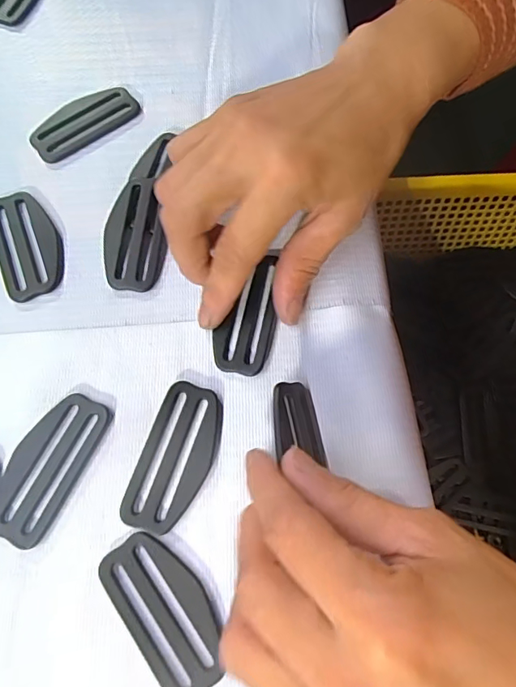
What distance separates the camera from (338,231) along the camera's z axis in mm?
203

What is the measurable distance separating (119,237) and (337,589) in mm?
182

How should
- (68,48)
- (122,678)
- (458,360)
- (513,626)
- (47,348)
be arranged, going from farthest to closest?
(458,360), (68,48), (47,348), (122,678), (513,626)

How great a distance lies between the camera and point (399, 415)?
0.213 meters

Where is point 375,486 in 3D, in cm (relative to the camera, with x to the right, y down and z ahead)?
(5.0, 5.9, 20.5)

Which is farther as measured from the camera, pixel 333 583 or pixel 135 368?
pixel 135 368

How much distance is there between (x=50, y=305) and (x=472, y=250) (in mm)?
333

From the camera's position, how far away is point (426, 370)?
14.34 inches

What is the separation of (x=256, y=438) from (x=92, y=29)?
26.1cm

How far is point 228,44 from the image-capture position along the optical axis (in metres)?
0.276

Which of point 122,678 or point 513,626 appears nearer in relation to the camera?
point 513,626

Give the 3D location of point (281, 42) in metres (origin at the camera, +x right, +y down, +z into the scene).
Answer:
(0.015, -0.187, 0.278)

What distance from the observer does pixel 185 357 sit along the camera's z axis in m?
0.225

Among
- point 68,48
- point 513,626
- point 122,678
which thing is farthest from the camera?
point 68,48

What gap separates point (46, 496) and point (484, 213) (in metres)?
0.351

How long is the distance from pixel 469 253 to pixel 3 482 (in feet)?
1.204

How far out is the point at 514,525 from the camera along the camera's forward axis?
338 millimetres

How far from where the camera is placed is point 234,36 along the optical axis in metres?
0.279

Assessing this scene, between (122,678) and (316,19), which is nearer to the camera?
(122,678)

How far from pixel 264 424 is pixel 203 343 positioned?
0.046m

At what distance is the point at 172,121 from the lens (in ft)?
0.851

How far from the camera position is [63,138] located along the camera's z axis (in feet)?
0.842

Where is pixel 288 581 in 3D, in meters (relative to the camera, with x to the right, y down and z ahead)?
(0.010, 0.070, 0.152)
